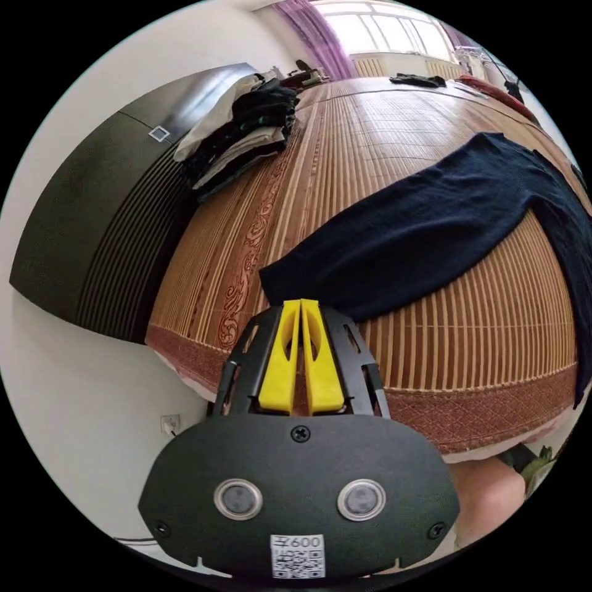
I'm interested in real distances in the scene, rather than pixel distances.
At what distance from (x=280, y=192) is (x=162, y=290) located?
544 millimetres

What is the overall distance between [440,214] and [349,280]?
175mm

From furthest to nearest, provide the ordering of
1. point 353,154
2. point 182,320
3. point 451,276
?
point 182,320 > point 353,154 > point 451,276

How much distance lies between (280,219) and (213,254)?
0.645 ft

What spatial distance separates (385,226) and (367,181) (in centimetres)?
11.8

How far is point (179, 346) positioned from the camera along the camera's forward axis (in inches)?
13.50

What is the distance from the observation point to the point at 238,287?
299 mm

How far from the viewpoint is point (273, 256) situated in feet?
0.93

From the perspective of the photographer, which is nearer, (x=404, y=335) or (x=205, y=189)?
(x=404, y=335)

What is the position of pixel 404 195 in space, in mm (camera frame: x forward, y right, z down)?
(213, 169, -165)

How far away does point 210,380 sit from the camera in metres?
0.26

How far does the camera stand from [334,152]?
32.2cm

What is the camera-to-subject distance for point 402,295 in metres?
0.17

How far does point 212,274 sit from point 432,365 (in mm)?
417

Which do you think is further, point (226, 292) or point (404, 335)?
point (226, 292)

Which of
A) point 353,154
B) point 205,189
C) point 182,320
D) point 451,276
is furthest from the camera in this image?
point 205,189

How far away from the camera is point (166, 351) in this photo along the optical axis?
14.56 inches

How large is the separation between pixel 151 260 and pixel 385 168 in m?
0.84

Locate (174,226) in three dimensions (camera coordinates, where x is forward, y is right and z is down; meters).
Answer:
(0.623, -0.551, -0.333)

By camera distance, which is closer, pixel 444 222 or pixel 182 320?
pixel 444 222

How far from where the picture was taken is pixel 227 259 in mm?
350

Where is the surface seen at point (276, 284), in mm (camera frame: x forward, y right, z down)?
(257, -31, -25)

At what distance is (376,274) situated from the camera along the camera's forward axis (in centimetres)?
19.4
